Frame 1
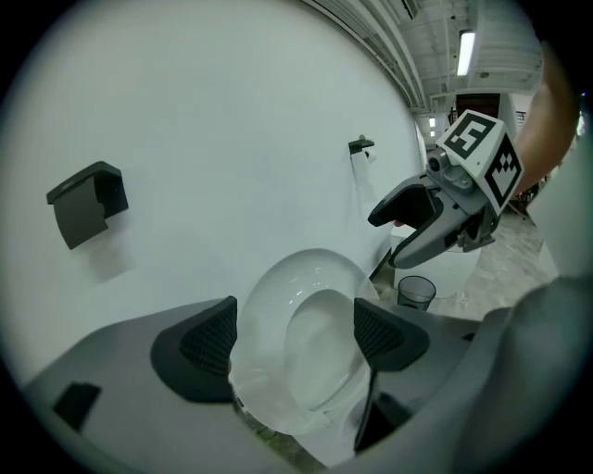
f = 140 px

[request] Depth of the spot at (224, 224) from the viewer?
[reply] The spot at (224, 224) sits about 36.7 centimetres away.
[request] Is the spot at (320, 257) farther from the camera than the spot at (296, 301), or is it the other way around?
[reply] It would be the spot at (320, 257).
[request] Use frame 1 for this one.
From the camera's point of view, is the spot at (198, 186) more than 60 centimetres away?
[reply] No
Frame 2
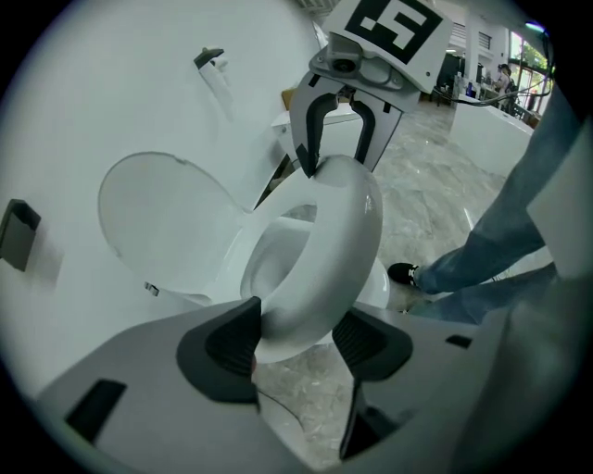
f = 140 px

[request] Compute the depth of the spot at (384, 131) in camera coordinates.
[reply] It's roughly 10.1 centimetres from the lens.
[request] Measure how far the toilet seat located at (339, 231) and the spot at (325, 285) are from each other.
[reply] roughly 3.3 centimetres
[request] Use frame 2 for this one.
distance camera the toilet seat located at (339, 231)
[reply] 8.3 centimetres from the camera.
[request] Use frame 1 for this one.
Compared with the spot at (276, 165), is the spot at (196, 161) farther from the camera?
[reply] No
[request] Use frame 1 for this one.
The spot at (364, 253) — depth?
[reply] I'd estimate 94.4 centimetres.
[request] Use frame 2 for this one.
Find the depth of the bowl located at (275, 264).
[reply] Approximately 53.5 centimetres.
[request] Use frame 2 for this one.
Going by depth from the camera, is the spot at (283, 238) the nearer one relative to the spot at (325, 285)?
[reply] No
